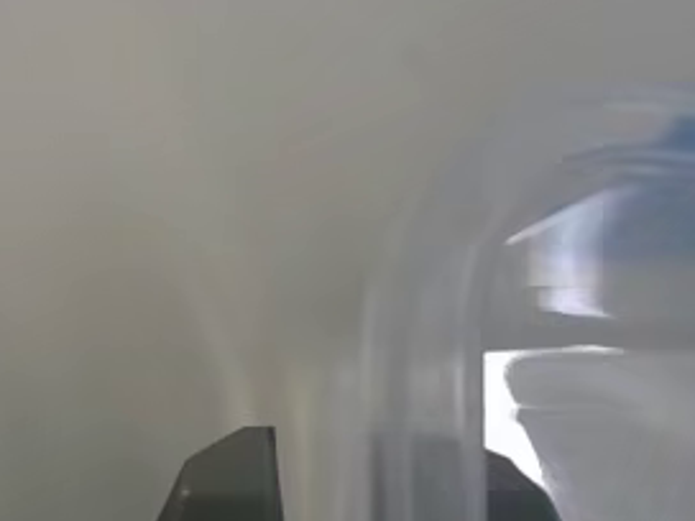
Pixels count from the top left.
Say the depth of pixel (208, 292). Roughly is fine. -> Maybe 5 in.
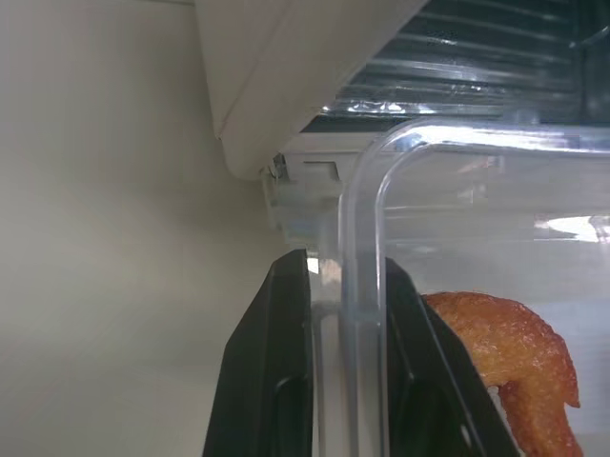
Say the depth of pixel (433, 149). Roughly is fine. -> Maybe 3 in.
